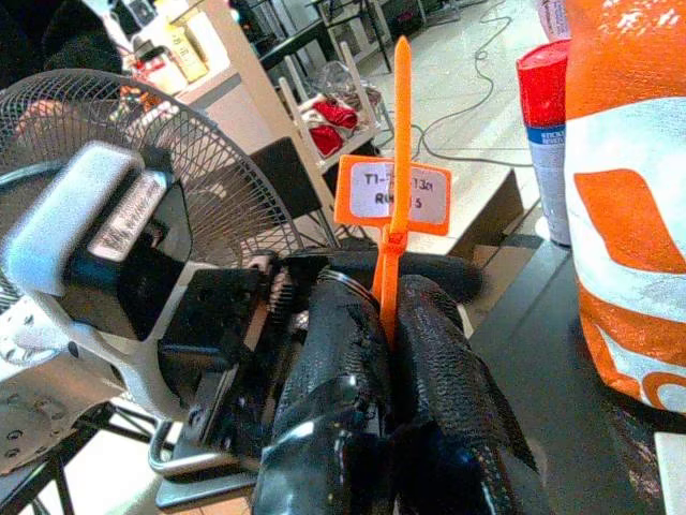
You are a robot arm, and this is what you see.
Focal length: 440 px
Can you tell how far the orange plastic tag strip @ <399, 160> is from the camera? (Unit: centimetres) 10.2 centimetres.
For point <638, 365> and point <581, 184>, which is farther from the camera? Point <638, 365>.
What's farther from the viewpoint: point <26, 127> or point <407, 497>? Point <26, 127>.
